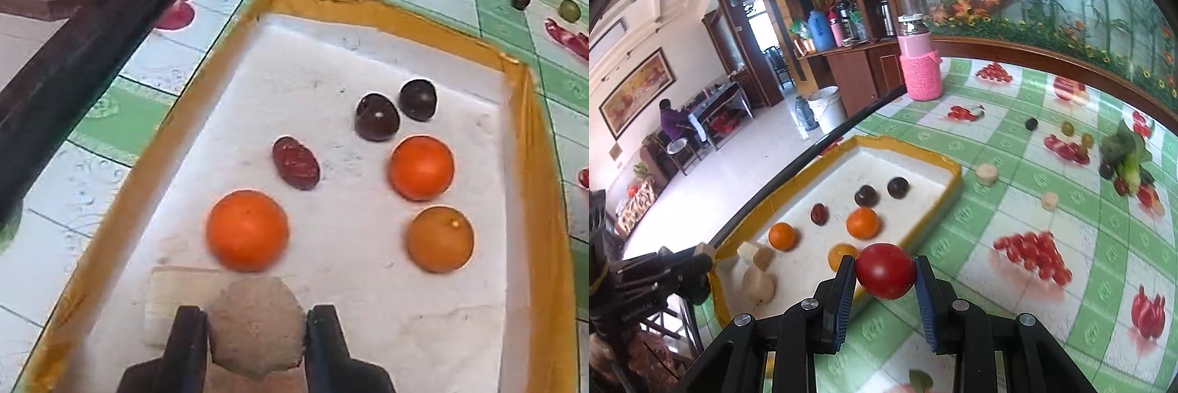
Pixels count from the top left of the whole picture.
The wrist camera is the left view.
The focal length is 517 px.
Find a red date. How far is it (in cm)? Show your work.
Pixel: (294, 164)
Endpoints: (272, 146), (318, 183)
Apparent span = √((318 - 272)² + (183 - 146)²) = 59 px
Physical span ≈ 3.0 cm
Depth = focal length × physical span / apparent span = 517 × 3.0 / 59 = 26.3 cm
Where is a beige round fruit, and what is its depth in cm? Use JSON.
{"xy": [256, 335], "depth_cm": 11.7}
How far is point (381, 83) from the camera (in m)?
0.328
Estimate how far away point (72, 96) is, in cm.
27.0
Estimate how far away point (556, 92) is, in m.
0.369
